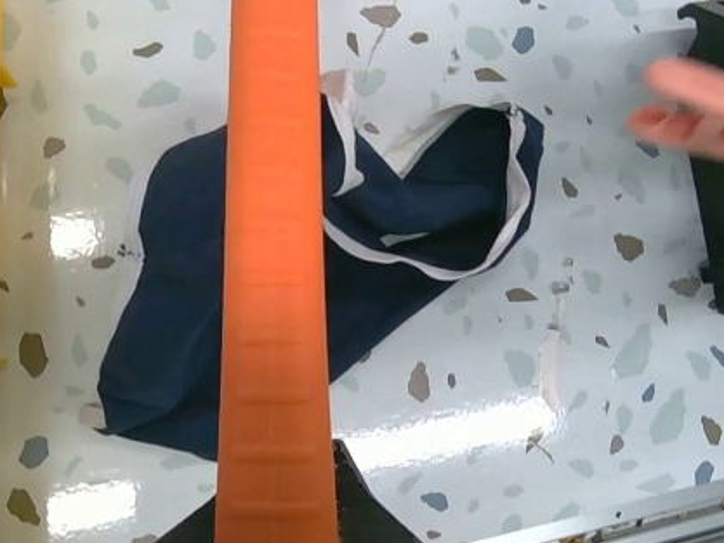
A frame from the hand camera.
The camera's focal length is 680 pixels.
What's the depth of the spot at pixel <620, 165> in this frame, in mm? roughly 392 mm
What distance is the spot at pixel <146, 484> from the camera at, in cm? roughly 31.4 cm
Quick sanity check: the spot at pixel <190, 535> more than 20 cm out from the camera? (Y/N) N
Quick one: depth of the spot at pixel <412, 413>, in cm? roughly 35.0 cm
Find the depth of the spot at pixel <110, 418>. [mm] roughly 296 mm
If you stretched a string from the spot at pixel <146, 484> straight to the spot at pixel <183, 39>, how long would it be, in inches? roughly 8.5 in
